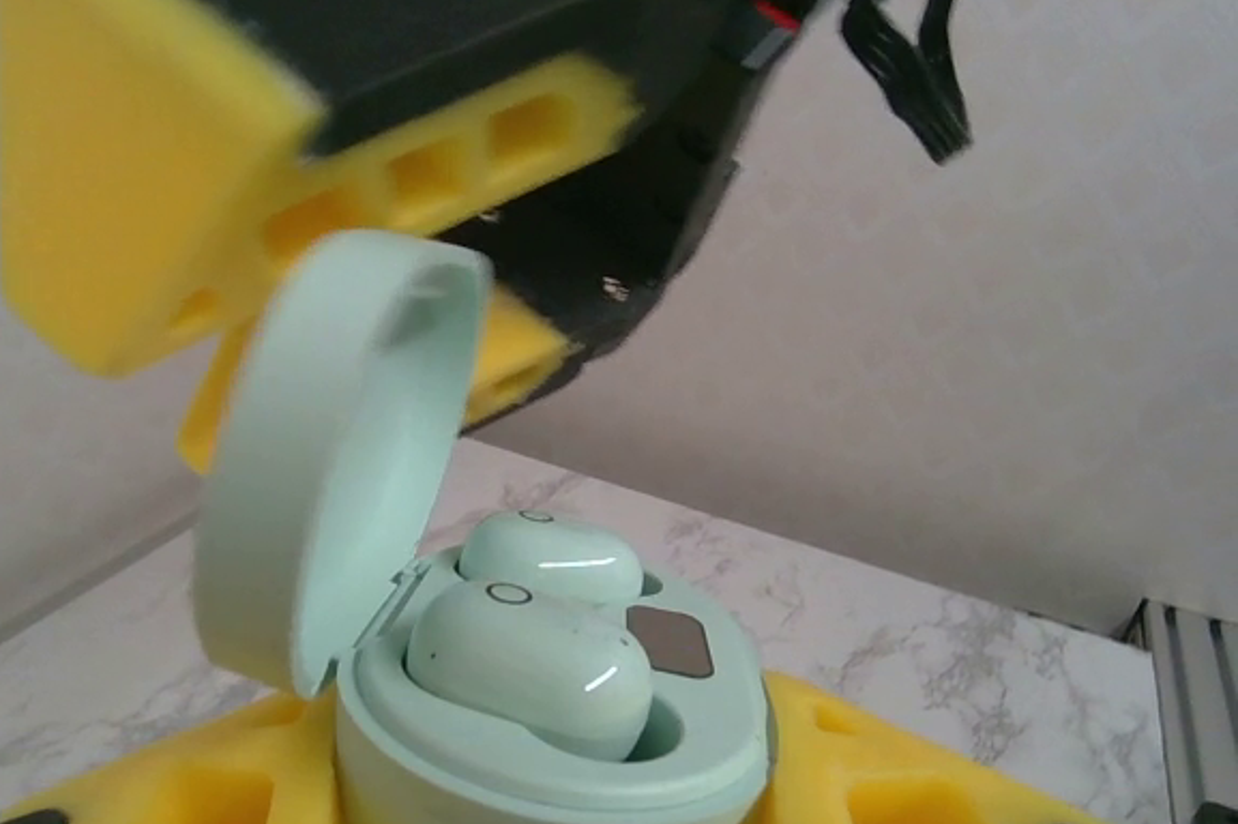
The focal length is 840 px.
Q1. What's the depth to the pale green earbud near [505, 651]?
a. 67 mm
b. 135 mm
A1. a.

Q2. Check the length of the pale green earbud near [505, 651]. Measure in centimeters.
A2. 2.1 cm

